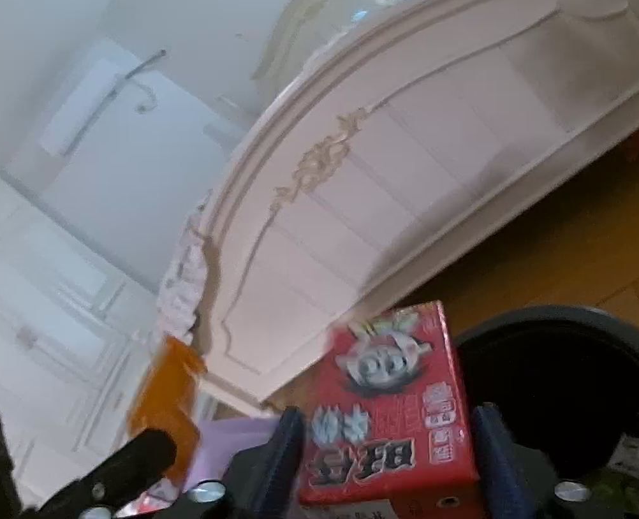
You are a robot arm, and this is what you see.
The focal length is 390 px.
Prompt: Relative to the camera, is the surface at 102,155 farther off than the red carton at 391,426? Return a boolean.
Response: True

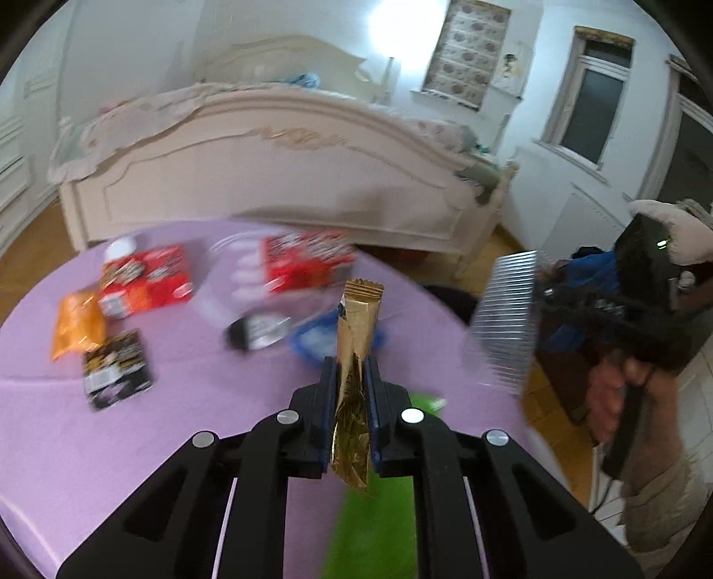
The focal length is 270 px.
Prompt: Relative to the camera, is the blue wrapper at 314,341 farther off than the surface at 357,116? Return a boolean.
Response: False

